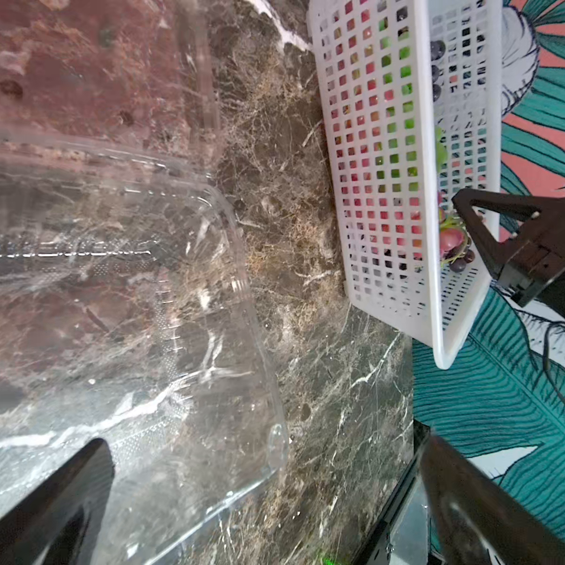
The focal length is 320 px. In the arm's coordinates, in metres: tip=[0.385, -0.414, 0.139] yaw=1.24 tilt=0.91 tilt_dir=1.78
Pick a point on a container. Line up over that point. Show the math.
Container: at (37, 314)
Spot straight below the gripper: (107, 365)
Error right in the image ≈ -0.032 m
Error up in the image ≈ 0.030 m
Image right, in the arm's axes = (cos(yaw), sin(yaw)) = (cos(1.24), sin(1.24)) = (0.325, 0.946)
Image up, in the arm's axes = (-sin(yaw), cos(yaw)) = (-0.946, 0.325)
Move = error right · image right + error up · image up = -0.032 · (0.325, 0.946) + 0.030 · (-0.946, 0.325) = (-0.039, -0.021) m
Target = tip + move = (0.385, -0.414) + (-0.039, -0.021) = (0.346, -0.435) m
Distance to move = √((-0.039)² + (-0.021)²) = 0.044 m
Lined up before the move (within 0.02 m)? 0.044 ≥ 0.02, so no
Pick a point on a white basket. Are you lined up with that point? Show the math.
White basket: at (382, 116)
Spot straight below the gripper: (107, 365)
Error right in the image ≈ 0.169 m
Error up in the image ≈ 0.152 m
Image right, in the arm's axes = (cos(yaw), sin(yaw)) = (cos(1.24), sin(1.24)) = (0.325, 0.946)
Image up, in the arm's axes = (-sin(yaw), cos(yaw)) = (-0.946, 0.325)
Move = error right · image right + error up · image up = 0.169 · (0.325, 0.946) + 0.152 · (-0.946, 0.325) = (-0.089, 0.209) m
Target = tip + move = (0.385, -0.414) + (-0.089, 0.209) = (0.296, -0.205) m
Distance to move = √((-0.089)² + 0.209²) = 0.227 m
Lined up (within 0.02 m)? 0.227 ≥ 0.02, so no
